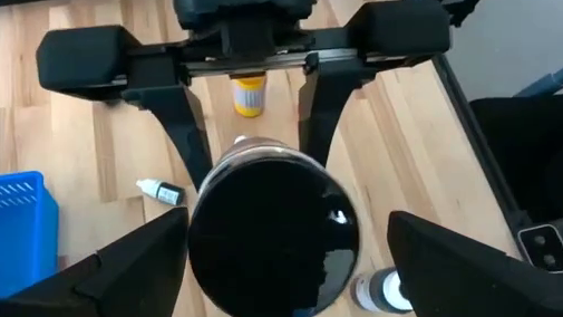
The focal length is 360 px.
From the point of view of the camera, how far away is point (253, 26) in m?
0.15

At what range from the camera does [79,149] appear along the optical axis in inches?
14.52

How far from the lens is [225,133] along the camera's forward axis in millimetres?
392

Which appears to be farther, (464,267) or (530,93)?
(530,93)

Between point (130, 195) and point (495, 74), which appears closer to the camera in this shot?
point (130, 195)

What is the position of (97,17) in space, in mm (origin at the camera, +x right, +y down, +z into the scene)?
(-227, -174, 429)

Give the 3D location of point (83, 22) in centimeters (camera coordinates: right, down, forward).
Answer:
(-24.3, -16.6, 42.4)

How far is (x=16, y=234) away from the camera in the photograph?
32.9 cm

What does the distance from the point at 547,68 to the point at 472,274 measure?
1.76 m

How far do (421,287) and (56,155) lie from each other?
1.268 feet

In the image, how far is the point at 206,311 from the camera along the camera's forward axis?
12.87 inches

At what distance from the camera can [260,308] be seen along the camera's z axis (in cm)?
9.7

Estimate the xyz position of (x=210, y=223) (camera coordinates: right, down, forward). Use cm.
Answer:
(-1.9, 1.7, 9.4)

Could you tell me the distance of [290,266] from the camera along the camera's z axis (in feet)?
0.32

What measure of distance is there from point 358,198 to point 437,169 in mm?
96

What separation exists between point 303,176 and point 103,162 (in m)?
0.34

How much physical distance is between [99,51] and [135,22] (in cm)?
32.4

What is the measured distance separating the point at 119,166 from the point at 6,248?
0.422ft

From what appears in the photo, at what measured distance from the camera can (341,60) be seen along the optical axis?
6.84 inches

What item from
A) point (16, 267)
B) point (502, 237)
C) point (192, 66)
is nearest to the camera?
point (192, 66)

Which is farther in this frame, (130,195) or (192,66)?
(130,195)

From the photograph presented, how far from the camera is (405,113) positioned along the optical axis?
1.387 ft

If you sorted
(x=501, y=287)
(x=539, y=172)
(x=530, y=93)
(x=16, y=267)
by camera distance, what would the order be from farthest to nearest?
(x=530, y=93) → (x=539, y=172) → (x=16, y=267) → (x=501, y=287)
